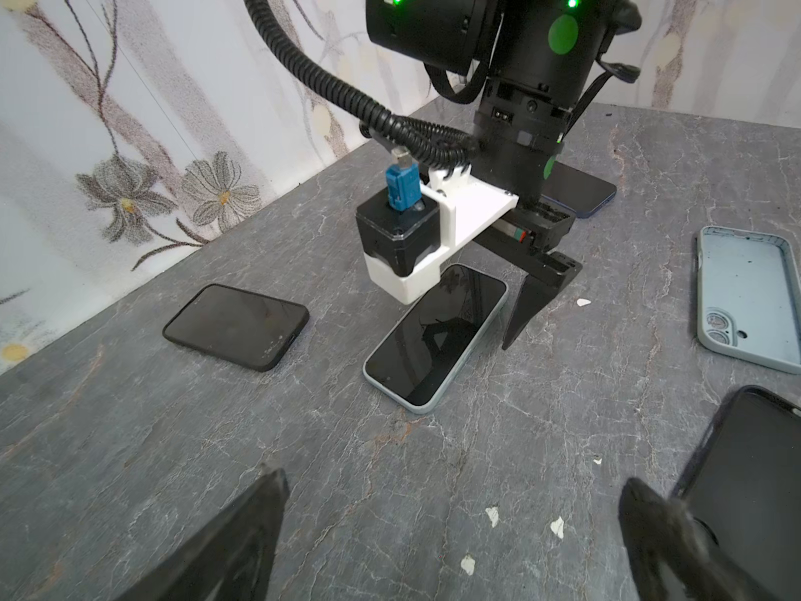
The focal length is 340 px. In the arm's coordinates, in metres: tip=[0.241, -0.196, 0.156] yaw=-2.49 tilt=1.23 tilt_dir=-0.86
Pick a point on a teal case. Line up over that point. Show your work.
Teal case: pixel (752, 307)
Going straight down, the gripper lands at: (485, 568)
Error right in the picture ≈ 0.243 m
Error up in the picture ≈ 0.162 m
Picture right, in the arm's axes = (cos(yaw), sin(yaw)) = (cos(-2.49), sin(-2.49)) = (-0.795, -0.606)
Picture up, in the arm's axes = (-sin(yaw), cos(yaw)) = (0.606, -0.795)
Move = error right · picture right + error up · picture up = 0.243 · (-0.795, -0.606) + 0.162 · (0.606, -0.795) = (-0.095, -0.276) m
New position = tip + move = (0.241, -0.196) + (-0.095, -0.276) = (0.146, -0.472) m
Length of the move = √((-0.095)² + (-0.276)²) = 0.292 m
Already lined up (within 0.02 m)? 0.292 ≥ 0.02, so no
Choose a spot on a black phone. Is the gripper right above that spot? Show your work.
Black phone: pixel (235, 324)
Going straight down, the gripper lands at: (485, 568)
Error right in the picture ≈ -0.245 m
Error up in the picture ≈ 0.195 m
Picture right, in the arm's axes = (cos(yaw), sin(yaw)) = (cos(-2.49), sin(-2.49)) = (-0.795, -0.606)
Picture up, in the arm's axes = (-sin(yaw), cos(yaw)) = (0.606, -0.795)
Move = error right · picture right + error up · picture up = -0.245 · (-0.795, -0.606) + 0.195 · (0.606, -0.795) = (0.313, -0.007) m
New position = tip + move = (0.241, -0.196) + (0.313, -0.007) = (0.554, -0.203) m
Length of the move = √(0.313² + (-0.007)²) = 0.313 m
Lined up (within 0.02 m)? 0.313 ≥ 0.02, so no
